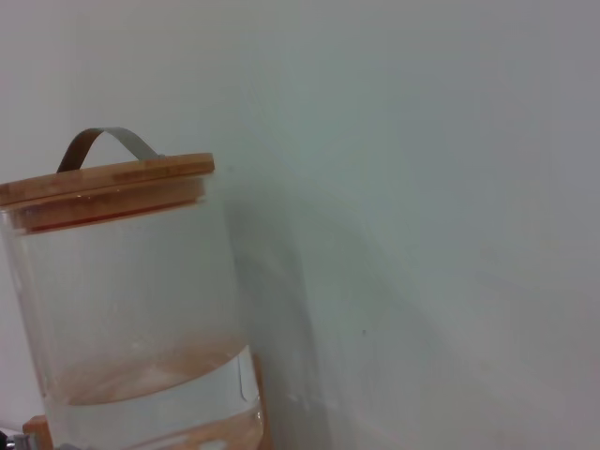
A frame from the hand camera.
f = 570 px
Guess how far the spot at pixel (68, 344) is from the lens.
37.2 cm
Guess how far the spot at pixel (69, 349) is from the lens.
37.2 cm
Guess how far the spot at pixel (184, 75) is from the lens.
50.8 cm
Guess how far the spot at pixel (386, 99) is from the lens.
40.7 cm
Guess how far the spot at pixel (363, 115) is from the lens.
42.0 cm
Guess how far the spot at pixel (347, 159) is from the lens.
43.5 cm
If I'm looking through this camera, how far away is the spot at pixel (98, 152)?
42.6 cm
